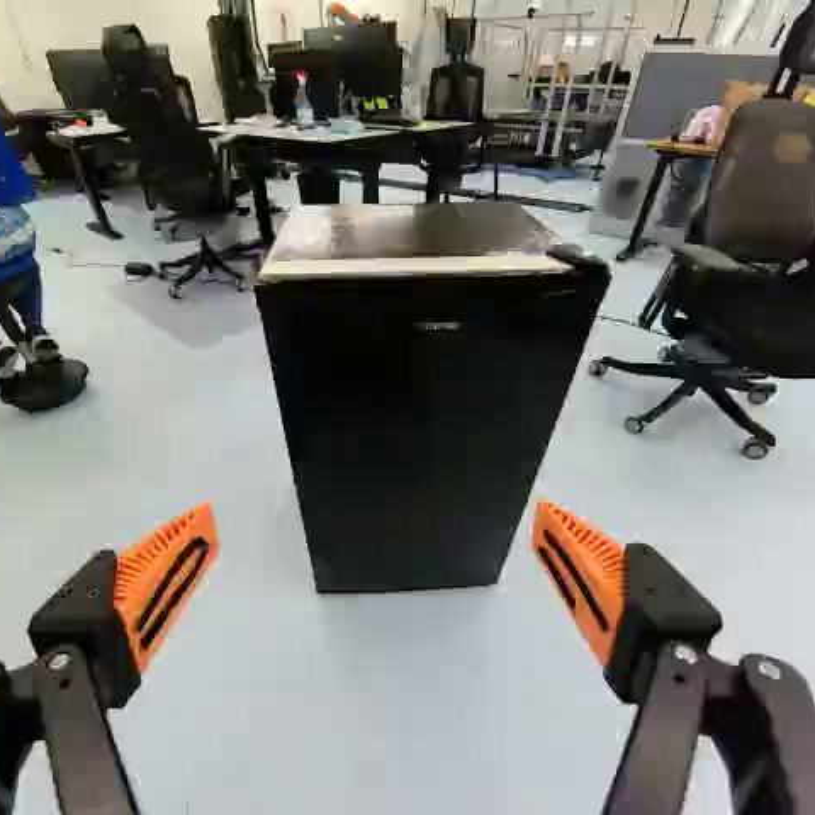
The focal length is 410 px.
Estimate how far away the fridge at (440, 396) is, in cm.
64.3
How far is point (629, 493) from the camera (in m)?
1.251
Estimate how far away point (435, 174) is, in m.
2.637
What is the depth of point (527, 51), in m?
4.977
